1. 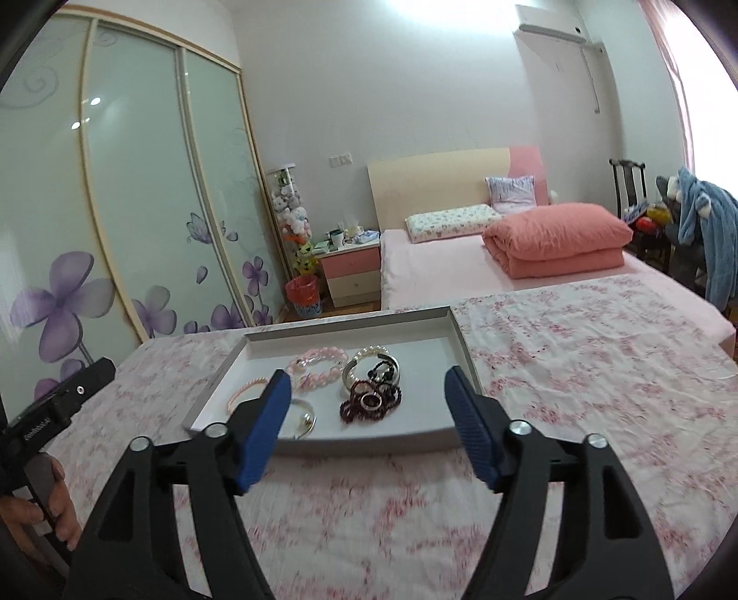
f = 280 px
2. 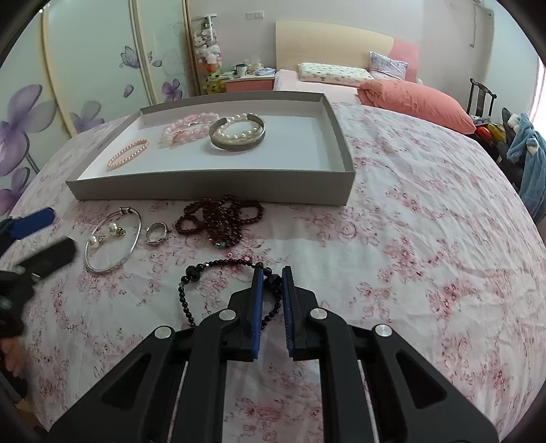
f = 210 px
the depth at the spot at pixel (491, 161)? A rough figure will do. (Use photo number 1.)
About 1916 mm.
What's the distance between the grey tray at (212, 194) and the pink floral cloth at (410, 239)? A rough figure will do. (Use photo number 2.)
About 163 mm.
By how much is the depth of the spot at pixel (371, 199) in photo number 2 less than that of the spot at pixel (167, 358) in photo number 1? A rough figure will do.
309 mm.
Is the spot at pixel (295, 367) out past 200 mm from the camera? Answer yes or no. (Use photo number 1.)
Yes.
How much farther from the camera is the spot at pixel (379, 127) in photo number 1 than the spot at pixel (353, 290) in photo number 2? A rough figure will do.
1817 mm.
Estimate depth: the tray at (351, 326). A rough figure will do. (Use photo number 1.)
About 408 mm.
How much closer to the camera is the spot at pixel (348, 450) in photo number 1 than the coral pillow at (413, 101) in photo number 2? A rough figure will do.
553 mm.
